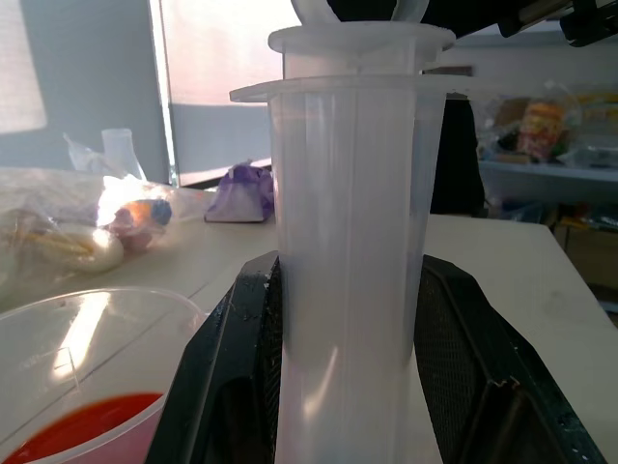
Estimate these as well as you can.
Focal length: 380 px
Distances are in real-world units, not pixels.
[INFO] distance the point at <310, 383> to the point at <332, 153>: 56 mm
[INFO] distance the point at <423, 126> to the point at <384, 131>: 9 mm
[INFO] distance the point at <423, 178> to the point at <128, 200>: 470 mm
